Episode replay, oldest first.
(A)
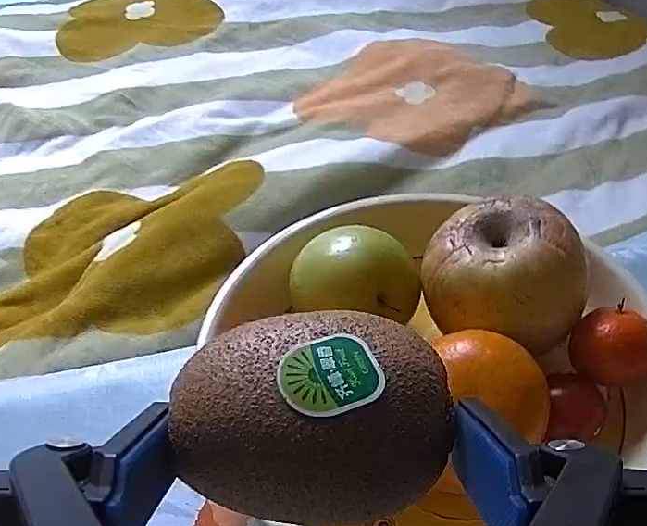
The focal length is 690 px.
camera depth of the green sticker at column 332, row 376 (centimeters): 13.0
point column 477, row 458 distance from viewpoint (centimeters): 12.4
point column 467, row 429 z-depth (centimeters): 13.1
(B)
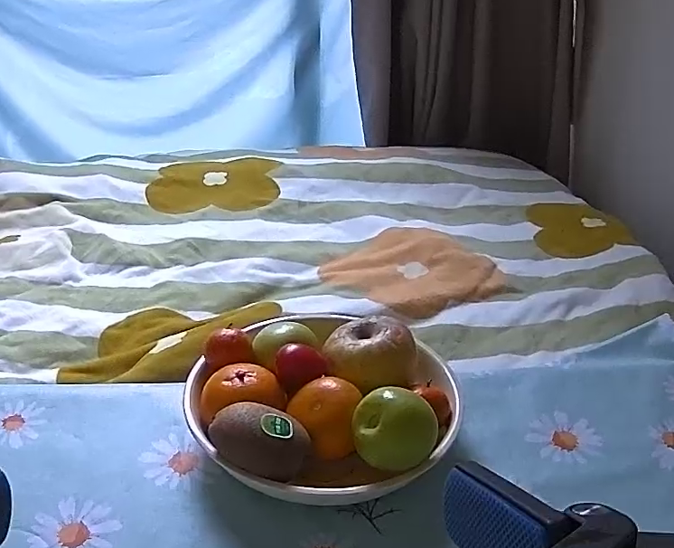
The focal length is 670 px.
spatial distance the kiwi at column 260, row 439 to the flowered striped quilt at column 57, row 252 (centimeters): 82.7
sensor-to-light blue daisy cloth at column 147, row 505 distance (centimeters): 42.1
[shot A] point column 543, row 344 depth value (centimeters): 26.6
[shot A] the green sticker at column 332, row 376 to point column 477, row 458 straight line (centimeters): 3.2
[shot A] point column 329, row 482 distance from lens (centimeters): 12.7
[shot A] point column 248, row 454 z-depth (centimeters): 12.8
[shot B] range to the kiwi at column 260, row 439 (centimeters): 40.4
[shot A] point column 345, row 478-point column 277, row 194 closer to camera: point column 345, row 478
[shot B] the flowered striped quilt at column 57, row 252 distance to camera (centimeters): 109.4
